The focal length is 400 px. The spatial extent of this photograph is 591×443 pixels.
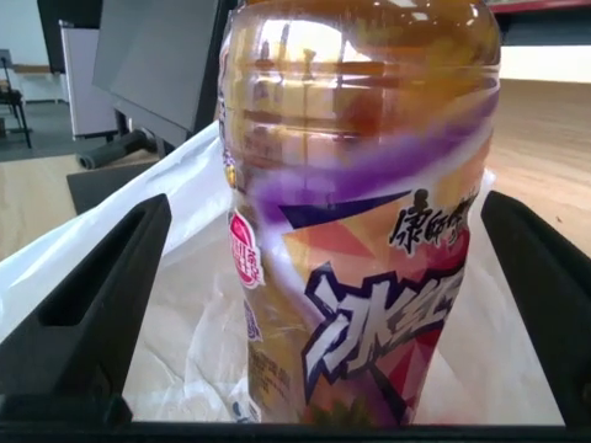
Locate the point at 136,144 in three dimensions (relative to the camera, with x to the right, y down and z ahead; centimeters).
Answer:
(-26.3, -12.6, 66.5)

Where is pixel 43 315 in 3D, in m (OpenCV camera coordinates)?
(-0.048, 0.018, 0.076)

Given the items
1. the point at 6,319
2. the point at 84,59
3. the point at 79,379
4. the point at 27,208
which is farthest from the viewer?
the point at 84,59

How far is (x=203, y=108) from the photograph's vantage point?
0.273 metres

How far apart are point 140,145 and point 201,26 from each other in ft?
1.433

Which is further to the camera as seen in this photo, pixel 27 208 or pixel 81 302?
pixel 27 208

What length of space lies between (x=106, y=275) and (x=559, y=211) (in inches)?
13.52

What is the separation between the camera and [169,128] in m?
0.319

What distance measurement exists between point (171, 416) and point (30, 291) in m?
0.086

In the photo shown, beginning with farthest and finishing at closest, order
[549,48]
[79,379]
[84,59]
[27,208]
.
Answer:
[84,59], [27,208], [549,48], [79,379]

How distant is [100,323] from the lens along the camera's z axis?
0.078m

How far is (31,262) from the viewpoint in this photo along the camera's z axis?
177 mm

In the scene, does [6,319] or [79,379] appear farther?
[6,319]

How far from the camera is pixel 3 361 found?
0.221 ft

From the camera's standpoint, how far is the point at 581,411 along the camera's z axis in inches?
3.07

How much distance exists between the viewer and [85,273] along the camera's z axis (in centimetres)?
8.6

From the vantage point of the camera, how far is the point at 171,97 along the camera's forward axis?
316mm

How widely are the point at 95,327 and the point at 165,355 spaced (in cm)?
13.9

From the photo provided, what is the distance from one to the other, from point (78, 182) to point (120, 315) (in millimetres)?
493

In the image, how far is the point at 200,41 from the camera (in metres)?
0.277

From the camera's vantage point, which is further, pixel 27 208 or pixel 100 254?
pixel 27 208

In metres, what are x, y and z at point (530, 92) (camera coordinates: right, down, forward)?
(0.202, -0.111, 0.342)

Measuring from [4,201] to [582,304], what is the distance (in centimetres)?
53.5
